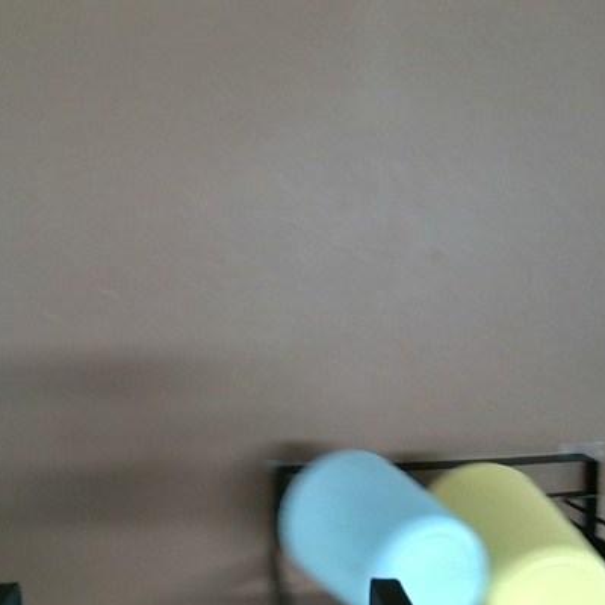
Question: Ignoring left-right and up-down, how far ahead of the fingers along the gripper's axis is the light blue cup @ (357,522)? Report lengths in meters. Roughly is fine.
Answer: 0.11

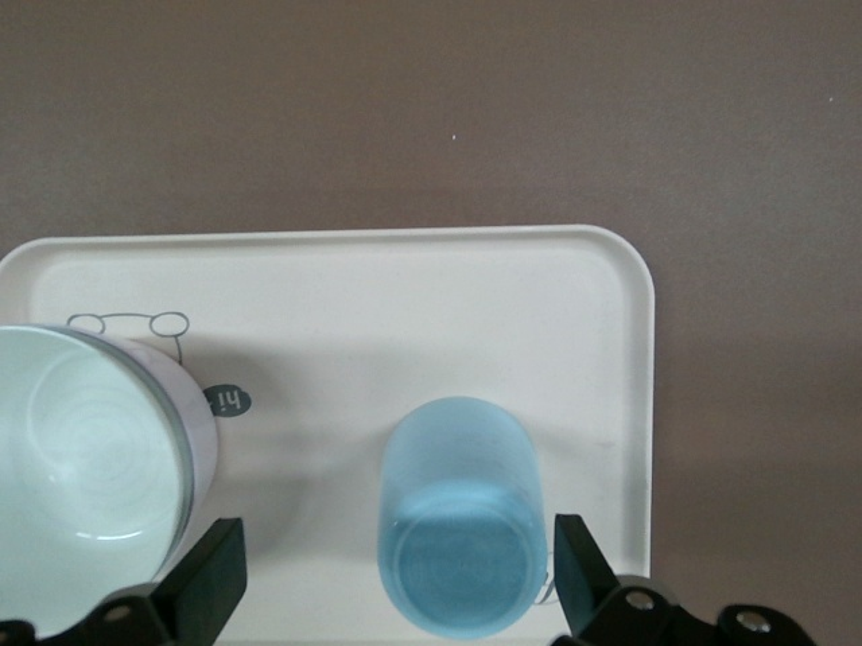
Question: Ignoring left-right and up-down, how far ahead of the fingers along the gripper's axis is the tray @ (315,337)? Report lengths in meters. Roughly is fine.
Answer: 0.09

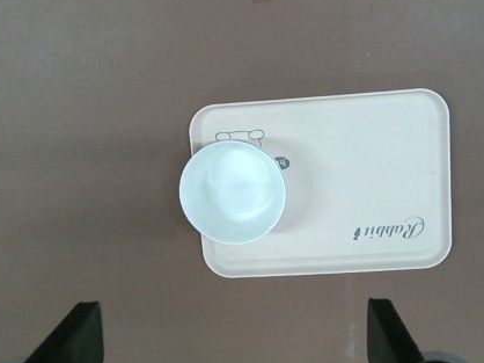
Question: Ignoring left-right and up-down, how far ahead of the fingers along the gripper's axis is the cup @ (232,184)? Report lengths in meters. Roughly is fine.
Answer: 0.38

